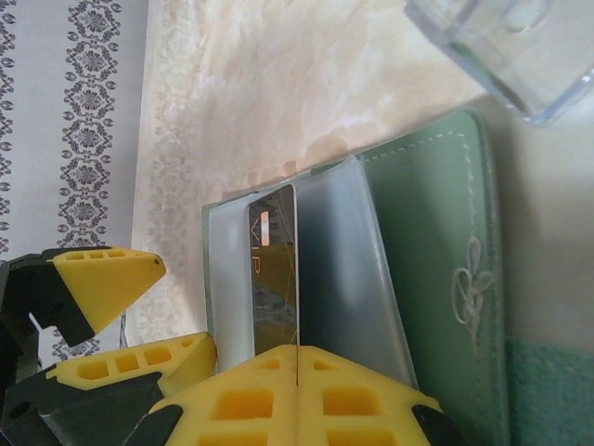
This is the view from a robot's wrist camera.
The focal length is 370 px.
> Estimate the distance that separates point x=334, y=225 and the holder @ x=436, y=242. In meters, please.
0.033
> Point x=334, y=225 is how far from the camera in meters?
0.104
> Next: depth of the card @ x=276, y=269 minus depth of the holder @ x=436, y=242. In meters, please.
0.037
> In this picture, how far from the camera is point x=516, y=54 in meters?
0.066
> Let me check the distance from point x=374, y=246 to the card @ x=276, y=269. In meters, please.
0.037
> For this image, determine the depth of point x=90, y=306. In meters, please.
0.230
